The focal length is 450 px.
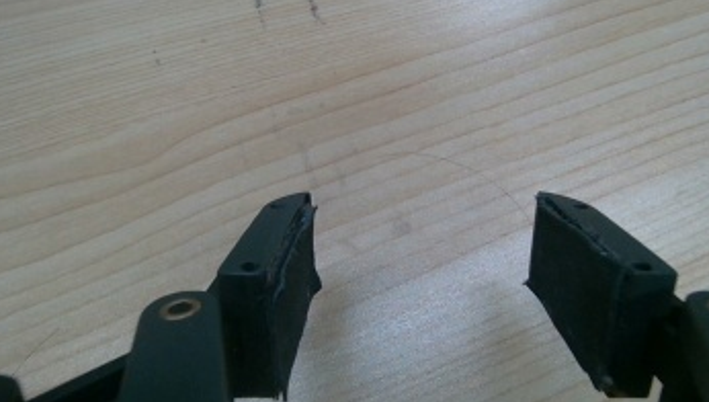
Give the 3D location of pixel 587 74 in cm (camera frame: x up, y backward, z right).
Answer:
(4.5, -15.4, 8.3)

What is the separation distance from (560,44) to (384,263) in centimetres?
10.8

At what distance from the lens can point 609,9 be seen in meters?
0.17

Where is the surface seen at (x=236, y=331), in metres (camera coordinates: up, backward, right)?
(-0.021, -0.071, -0.019)

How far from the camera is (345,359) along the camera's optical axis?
11.7 centimetres

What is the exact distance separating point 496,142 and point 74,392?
0.13 metres

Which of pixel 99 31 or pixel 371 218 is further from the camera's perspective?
pixel 99 31

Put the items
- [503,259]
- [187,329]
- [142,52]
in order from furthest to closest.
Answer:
[142,52] → [503,259] → [187,329]

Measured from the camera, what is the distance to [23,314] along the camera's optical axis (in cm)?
13.0

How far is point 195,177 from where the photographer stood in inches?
5.78

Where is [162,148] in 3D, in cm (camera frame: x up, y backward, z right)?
(1.8, -15.3, -6.4)

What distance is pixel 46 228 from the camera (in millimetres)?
143

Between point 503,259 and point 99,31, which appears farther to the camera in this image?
point 99,31

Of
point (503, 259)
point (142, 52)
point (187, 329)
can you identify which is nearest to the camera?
point (187, 329)

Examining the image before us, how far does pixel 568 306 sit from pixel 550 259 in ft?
0.03

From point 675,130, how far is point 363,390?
0.422 feet

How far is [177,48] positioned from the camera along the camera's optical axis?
175 millimetres

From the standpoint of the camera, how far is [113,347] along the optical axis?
0.405ft

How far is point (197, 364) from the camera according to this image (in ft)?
0.19

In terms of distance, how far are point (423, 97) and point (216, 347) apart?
0.388 ft

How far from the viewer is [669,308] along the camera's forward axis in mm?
67
